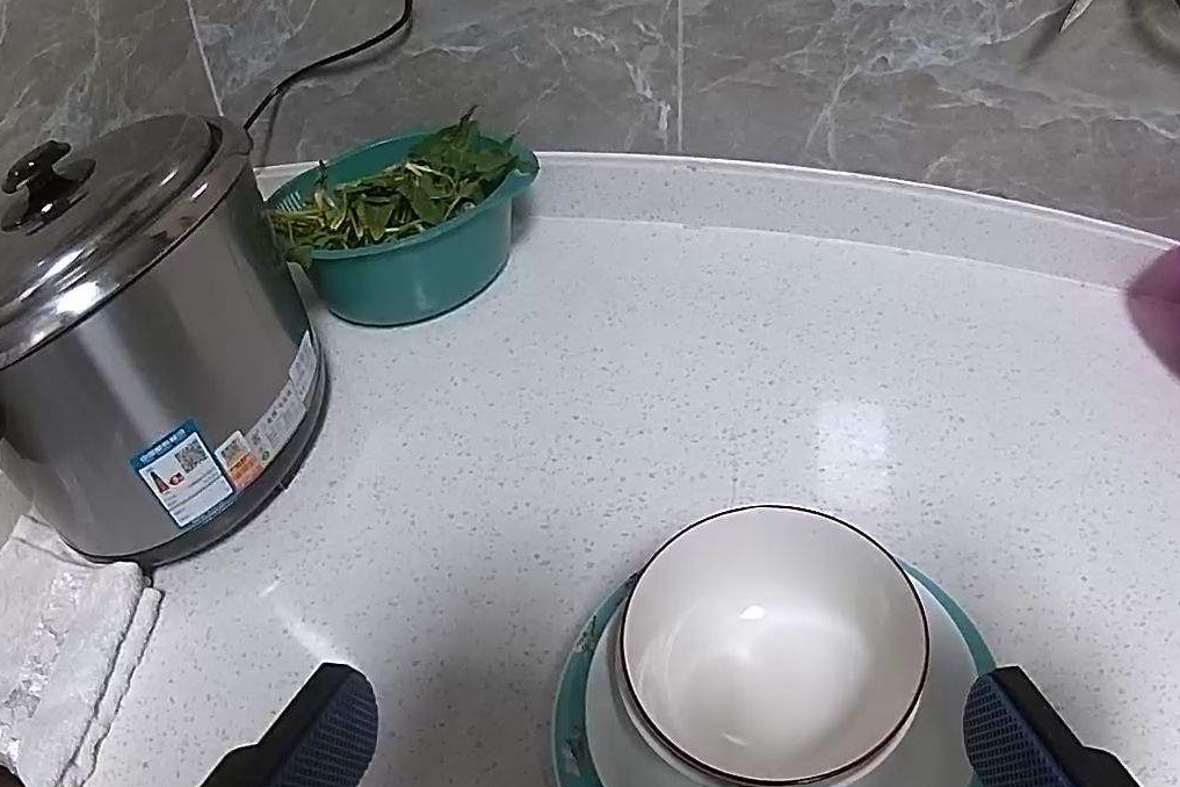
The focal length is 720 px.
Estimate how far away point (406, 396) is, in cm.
46.8
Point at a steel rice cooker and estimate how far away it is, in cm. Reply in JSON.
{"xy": [120, 330], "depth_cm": 26.3}
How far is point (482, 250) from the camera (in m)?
0.495
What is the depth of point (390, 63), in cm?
50.3
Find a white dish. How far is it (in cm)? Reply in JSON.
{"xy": [771, 634], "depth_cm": 29.7}
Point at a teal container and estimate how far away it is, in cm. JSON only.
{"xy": [415, 278], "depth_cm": 47.2}
